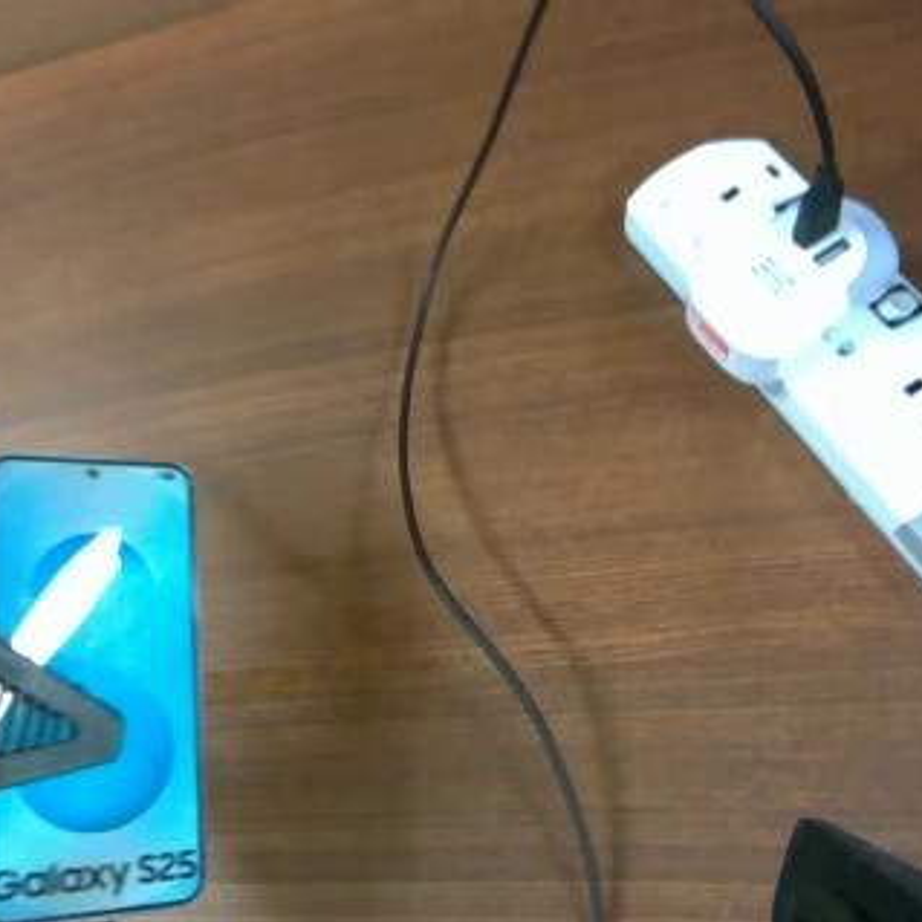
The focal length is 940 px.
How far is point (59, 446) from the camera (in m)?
0.48
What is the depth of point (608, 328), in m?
0.42
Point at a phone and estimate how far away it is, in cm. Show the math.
Position in the image: (93, 833)
Edges: (91, 461), (91, 914)
Apparent size = 914 − 461 = 453 px
True size ≈ 14.1 cm
Depth = focal length × true size ÷ apparent size = 940 × 14.1 ÷ 453 = 29.3 cm
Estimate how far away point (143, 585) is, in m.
0.30
